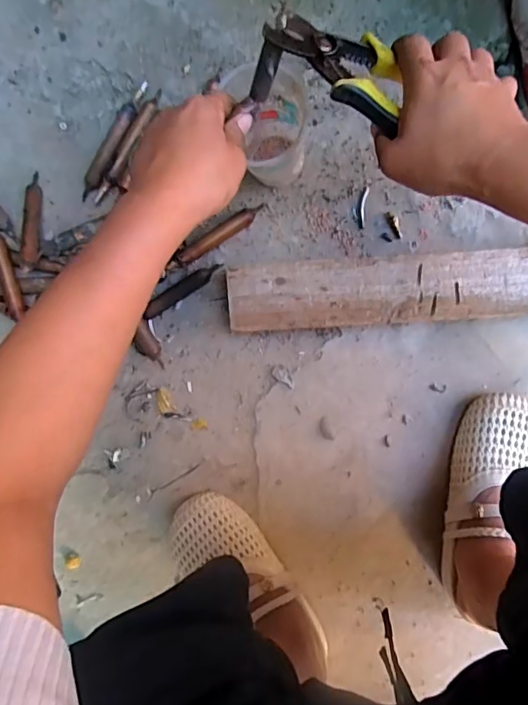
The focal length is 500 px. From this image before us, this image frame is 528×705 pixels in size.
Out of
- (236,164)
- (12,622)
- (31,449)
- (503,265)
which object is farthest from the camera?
(503,265)

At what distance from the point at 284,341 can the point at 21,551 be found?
1.281 feet

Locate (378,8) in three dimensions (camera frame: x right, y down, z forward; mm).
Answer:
(125, -375, 549)

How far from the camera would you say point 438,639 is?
1.944ft

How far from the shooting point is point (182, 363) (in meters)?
0.599

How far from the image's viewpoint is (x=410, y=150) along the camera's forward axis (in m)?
0.338

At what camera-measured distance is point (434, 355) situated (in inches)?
22.40

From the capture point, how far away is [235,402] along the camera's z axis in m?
0.596

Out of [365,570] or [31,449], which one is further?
[365,570]

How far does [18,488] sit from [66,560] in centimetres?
41.9

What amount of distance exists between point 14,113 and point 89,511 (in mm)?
474

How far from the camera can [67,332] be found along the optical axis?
0.937 feet

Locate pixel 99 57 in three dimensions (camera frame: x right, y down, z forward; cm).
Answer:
(-18.7, -33.5, 57.3)

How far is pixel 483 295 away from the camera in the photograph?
0.516 meters

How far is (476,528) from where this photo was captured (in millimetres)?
518

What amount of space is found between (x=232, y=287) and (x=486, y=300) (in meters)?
0.263

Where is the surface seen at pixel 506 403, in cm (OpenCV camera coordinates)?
(26.0, 5.5, 54.1)

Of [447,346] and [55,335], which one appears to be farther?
[447,346]

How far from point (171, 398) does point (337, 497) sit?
0.227 metres

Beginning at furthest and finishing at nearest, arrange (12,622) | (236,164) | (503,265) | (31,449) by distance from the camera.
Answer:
(503,265) > (236,164) > (31,449) > (12,622)

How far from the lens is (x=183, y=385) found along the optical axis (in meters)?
0.599

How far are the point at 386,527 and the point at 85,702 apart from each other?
0.450 meters

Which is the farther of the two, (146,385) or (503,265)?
(146,385)
